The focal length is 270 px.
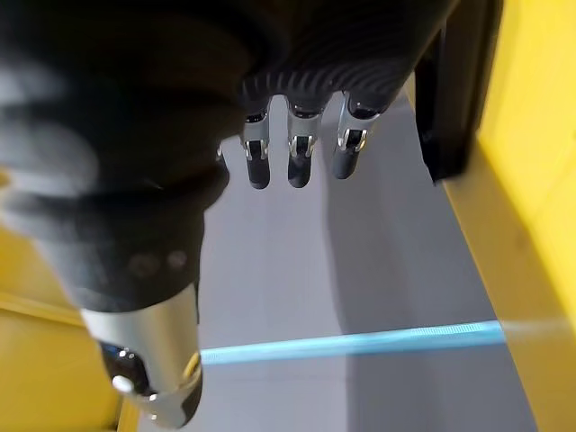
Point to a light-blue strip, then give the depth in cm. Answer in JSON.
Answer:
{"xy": [360, 343], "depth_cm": 66.4}

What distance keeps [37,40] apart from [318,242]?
0.812 m

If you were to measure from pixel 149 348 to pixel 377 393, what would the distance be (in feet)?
2.249

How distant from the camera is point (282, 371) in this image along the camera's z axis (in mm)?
711

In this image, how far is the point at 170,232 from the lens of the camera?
6.0 centimetres

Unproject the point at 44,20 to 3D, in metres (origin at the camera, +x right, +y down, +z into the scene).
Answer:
(-0.033, -0.029, 0.037)

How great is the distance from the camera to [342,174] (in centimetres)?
19.0

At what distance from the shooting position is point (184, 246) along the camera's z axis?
0.211 ft

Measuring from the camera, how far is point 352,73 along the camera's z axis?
0.233 ft

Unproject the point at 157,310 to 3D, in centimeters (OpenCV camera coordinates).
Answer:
(-2.9, 2.0, 6.6)

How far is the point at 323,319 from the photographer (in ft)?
2.381

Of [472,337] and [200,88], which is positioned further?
[472,337]

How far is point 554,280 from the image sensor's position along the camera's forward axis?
0.260 metres

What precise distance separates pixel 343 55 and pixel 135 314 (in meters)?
0.079

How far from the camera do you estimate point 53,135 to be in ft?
0.149

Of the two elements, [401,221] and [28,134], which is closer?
[28,134]

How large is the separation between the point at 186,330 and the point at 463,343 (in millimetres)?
695

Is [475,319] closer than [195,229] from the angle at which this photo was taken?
No
